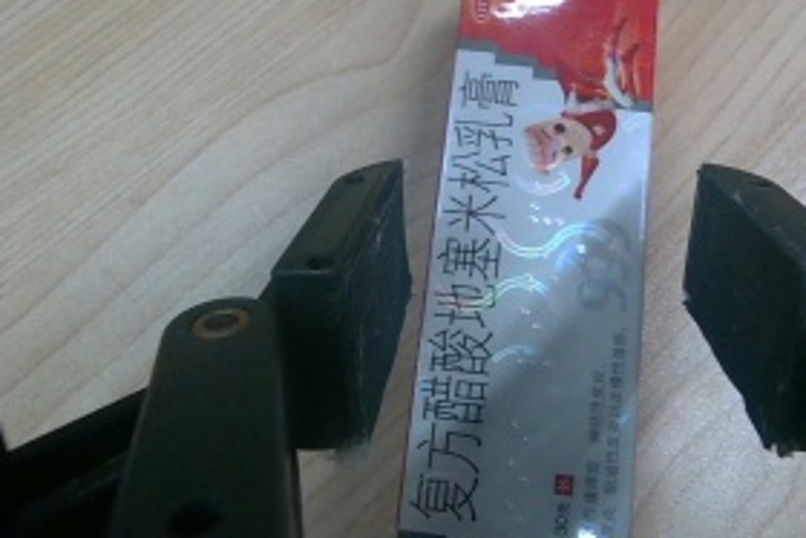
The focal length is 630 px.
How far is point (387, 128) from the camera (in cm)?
14.4
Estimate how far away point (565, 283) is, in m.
0.111
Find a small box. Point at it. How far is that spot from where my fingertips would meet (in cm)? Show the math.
Where the fingertips would meet: pixel (548, 229), depth ~ 11.2 cm
Small box: pixel (545, 266), depth ~ 11.2 cm
Ahead = object depth - fingertip depth = 11.2 - 11.2 = 0.0 cm
Right of the fingertips ~ -0.1 cm
Down from the fingertips ~ 0.7 cm
Straight-line distance = sqrt(ahead**2 + right**2 + down**2) = sqrt(0.0**2 + (-0.1)**2 + 0.7**2) = 0.7 cm
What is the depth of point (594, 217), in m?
0.114
